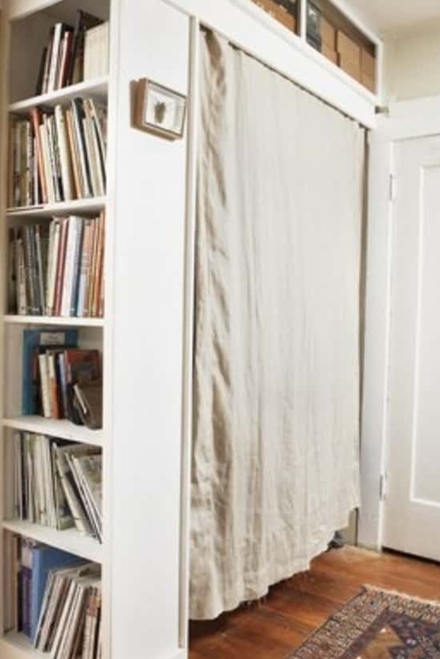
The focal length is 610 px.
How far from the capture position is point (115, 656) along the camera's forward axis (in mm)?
1641

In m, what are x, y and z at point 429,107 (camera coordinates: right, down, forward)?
(0.96, -1.02, 2.84)

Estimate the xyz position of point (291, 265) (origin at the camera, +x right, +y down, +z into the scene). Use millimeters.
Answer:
(276, -247, 2374)

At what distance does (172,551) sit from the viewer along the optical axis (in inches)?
72.7

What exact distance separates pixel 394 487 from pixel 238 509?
3.82ft

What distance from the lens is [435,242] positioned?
2.85 meters

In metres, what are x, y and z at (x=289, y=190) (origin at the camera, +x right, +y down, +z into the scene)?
(0.26, -0.53, 2.34)

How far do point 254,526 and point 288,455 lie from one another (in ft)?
1.03

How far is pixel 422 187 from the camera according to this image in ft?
9.42

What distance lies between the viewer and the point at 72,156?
1741 mm

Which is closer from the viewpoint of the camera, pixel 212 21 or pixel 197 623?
pixel 212 21

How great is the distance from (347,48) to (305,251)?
3.24ft

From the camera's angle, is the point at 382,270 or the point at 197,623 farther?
the point at 382,270

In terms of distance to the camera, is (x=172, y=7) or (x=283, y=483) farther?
(x=283, y=483)

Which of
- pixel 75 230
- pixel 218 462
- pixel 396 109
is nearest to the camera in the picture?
pixel 75 230

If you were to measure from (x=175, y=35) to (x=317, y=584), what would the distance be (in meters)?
2.20

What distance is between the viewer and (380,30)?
288 cm

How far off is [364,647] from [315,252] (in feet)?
4.84

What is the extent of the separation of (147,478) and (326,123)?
5.52 ft

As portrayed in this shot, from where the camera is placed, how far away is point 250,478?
2191mm

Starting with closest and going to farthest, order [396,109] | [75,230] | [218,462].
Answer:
[75,230], [218,462], [396,109]

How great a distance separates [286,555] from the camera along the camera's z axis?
2378 mm

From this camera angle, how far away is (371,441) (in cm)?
301
